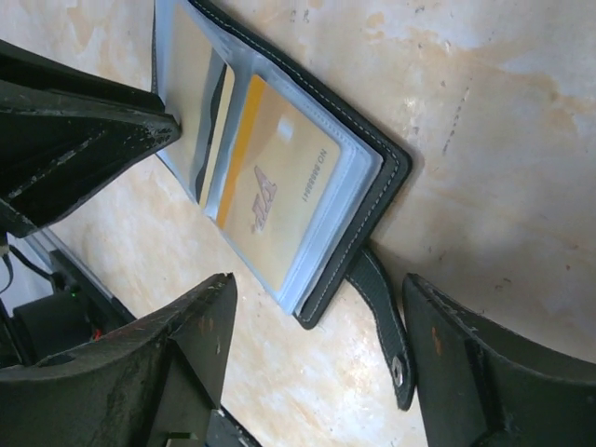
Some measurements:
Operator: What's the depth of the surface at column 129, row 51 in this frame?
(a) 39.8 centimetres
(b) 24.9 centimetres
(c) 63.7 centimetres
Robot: b
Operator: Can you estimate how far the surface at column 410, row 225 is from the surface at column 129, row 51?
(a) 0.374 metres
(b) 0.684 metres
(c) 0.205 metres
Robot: c
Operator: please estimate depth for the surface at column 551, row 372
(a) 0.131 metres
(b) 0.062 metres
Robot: b
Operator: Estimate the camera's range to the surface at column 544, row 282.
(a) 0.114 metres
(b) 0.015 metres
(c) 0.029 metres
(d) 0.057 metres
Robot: a
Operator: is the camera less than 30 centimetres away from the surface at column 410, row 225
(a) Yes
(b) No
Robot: a
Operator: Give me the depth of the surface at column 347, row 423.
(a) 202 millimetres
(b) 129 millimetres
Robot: a
